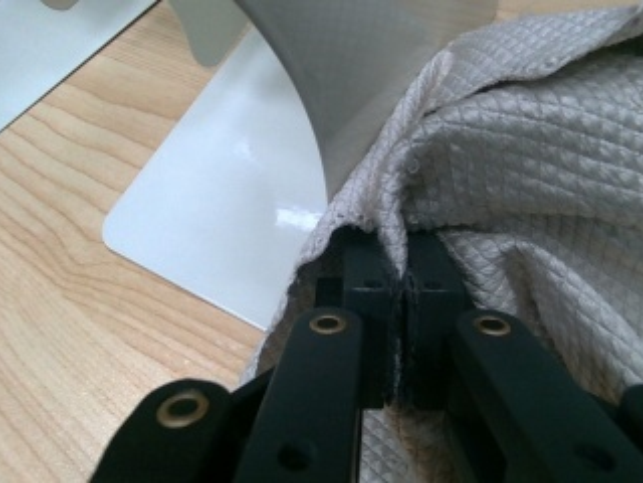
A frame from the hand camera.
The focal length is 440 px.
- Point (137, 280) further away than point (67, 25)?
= no
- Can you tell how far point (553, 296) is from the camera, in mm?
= 89
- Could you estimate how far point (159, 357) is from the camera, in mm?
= 127
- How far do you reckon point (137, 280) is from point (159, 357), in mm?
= 27
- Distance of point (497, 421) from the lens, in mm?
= 55
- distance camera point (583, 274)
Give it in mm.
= 87
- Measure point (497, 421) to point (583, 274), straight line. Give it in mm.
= 48
